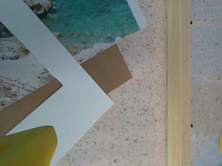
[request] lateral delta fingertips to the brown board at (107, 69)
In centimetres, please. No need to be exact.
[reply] 3 centimetres left
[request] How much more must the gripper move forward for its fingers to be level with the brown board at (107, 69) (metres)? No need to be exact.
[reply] about 0.10 metres
